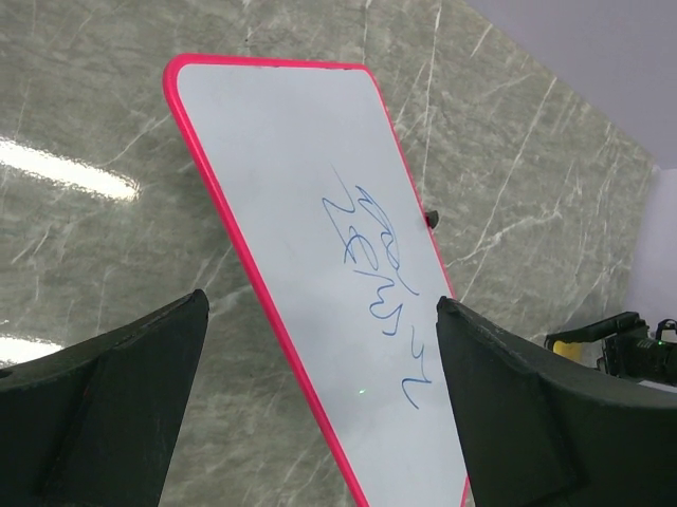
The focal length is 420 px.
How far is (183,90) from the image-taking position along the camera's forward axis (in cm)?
20.9

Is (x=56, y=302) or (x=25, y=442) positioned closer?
(x=25, y=442)

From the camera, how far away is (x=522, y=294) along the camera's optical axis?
618 millimetres

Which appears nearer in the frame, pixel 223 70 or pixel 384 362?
pixel 223 70

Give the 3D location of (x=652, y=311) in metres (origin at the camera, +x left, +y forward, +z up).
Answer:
(-0.591, 0.768, -0.103)

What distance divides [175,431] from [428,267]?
1.204ft

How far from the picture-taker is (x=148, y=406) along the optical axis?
105mm

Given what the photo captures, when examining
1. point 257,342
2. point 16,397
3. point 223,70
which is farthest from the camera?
point 257,342

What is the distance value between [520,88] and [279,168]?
48.2 cm

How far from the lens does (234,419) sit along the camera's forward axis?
417mm

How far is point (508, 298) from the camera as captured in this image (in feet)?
1.982

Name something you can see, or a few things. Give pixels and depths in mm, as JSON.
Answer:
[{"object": "board", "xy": [296, 190], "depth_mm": 275}, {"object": "scribbles", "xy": [376, 264], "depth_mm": 349}]

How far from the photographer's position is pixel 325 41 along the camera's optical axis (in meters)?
0.441

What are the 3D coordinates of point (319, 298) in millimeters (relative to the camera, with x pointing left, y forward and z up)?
(11, 269, -27)

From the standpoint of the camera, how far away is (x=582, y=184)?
67.5 cm

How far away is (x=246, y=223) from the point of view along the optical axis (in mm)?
226

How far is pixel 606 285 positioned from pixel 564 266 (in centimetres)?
13.2

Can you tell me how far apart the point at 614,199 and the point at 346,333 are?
2.198 feet
